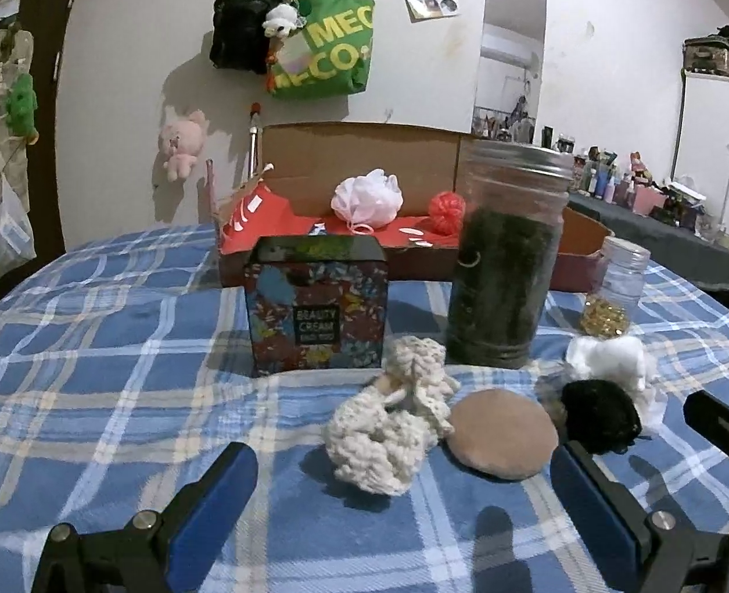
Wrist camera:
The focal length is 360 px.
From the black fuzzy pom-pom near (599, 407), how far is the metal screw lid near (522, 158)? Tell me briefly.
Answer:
Close to 12.1 centimetres.
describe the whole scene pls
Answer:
Looks like a room with a blue plaid cloth in the foreground, holding a patterned cream box, a tall jar of dark stuff, a small jar with gold bits and several soft items. Behind them is an open cardboard box with a red interior and a white mesh puff. Further back there's a pale wall with a pink plush and a green bag hanging, plus a dark surface on the right crowded with bottles.
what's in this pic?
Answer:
A gripper's view of a blue plaid cloth with a beauty cream box, two jars, a cream knitted item, a round tan pad and some soft black and white bits, with an open cardboard box behind them.
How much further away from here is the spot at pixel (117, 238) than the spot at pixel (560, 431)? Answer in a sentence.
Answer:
The spot at pixel (117, 238) is farther by 30.8 centimetres.
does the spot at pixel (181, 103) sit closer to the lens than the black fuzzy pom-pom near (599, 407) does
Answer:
No
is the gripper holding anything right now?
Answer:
No, the jaws are open with nothing gripped between them.
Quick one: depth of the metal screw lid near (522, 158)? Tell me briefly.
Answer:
14.8 centimetres.
